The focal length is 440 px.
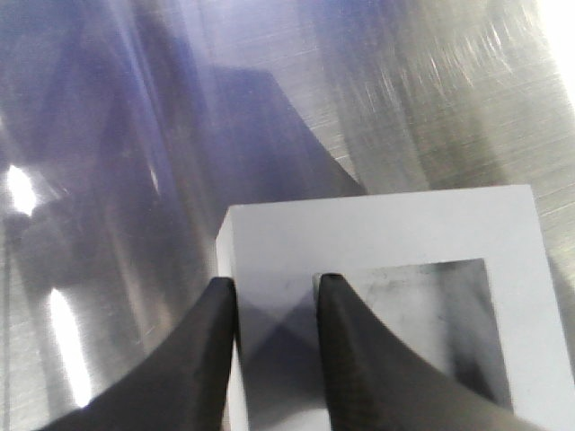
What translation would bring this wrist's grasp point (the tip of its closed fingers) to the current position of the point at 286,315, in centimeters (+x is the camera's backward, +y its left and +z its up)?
(0.2, -0.2, -0.2)

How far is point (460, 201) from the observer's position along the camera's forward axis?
135mm

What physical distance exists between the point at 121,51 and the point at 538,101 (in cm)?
20.8

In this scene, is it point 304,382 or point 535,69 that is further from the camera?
point 535,69

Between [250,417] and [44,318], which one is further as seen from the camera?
[44,318]

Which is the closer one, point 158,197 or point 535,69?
point 158,197

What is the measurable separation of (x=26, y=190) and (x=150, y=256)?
5.9 cm

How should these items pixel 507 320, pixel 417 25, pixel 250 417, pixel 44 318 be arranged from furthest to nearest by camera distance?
1. pixel 417 25
2. pixel 44 318
3. pixel 507 320
4. pixel 250 417

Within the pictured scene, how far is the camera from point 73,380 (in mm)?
167

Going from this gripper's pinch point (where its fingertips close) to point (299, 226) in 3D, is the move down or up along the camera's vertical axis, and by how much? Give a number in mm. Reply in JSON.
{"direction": "up", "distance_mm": 21}

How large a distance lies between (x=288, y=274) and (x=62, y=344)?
10.5 centimetres

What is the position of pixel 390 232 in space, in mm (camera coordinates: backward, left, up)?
(-129, -32, -10)

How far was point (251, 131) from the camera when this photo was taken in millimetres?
208

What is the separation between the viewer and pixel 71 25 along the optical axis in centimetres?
20.3

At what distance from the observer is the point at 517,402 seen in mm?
121

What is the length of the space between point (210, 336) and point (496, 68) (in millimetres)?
213

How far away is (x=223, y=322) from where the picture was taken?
0.095 metres

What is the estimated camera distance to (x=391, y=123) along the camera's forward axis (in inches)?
8.61

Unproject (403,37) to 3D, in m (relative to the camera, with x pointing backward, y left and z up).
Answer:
(-0.228, -0.064, 0.081)

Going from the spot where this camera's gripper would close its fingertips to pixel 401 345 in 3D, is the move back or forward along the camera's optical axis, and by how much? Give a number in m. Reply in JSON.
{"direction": "back", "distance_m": 0.035}

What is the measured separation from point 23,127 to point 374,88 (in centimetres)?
16.2

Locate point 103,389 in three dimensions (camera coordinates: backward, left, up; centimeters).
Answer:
(-18.3, 7.2, -7.9)

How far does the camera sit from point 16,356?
5.98 inches

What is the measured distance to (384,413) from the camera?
0.208 feet

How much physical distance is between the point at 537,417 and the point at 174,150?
0.165m

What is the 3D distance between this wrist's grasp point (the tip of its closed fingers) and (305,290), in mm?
8

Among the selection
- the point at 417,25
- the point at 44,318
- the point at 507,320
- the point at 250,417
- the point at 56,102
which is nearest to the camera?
the point at 250,417
